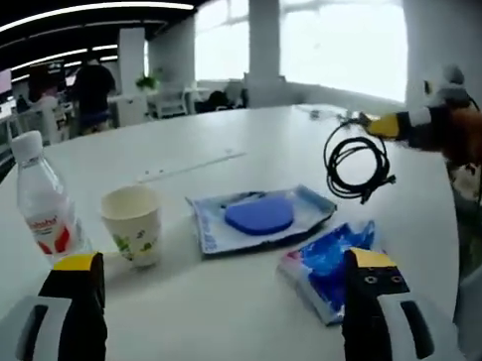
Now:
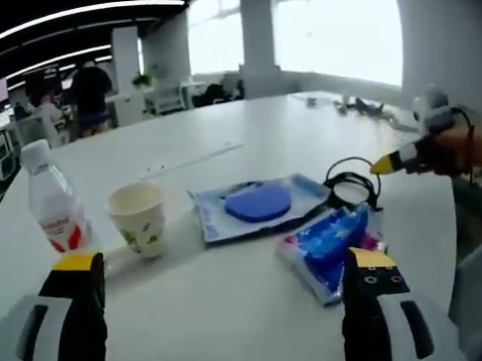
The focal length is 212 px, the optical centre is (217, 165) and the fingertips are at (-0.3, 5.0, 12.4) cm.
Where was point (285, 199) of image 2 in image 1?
[288, 212]
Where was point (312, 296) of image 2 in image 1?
[315, 316]
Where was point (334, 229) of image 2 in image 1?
[339, 245]
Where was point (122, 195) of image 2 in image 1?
[117, 199]
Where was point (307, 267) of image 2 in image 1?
[311, 284]
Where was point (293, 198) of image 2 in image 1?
[296, 211]
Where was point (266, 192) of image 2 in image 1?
[269, 204]
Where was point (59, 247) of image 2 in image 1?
[46, 248]
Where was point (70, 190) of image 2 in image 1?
[60, 188]
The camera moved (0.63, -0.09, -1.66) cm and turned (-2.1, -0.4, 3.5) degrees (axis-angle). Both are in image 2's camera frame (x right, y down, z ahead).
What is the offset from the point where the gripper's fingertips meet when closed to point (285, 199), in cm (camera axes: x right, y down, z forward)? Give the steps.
In image 1: (288, 212)
Lens distortion: small
With the camera's turn undone = (288, 212) rotated by (2.1, 0.4, -3.5) degrees = (292, 200)
Parallax in x = 292 - 285 = 7 px, too small to triangulate
Depth by eye ≈ 31.9 cm
Right of the camera ≈ 10.7 cm
Down from the camera ≈ 5.5 cm
From the fingertips = (right, down, depth) - fingertips = (10.7, 5.5, 31.9) - (-0.3, 5.0, 12.4) = (11.0, 0.5, 19.5) cm
Between the fingers? no
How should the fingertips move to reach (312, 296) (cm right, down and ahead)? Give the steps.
In image 1: (315, 316)
Lens distortion: too large to triangulate
Depth by eye ≈ 17.6 cm
Right of the camera ≈ 10.0 cm
Down from the camera ≈ 13.9 cm
From the fingertips = (right, down, depth) - fingertips = (10.0, 13.9, 17.6) - (-0.3, 5.0, 12.4) = (10.3, 8.9, 5.2) cm
Between the fingers? no
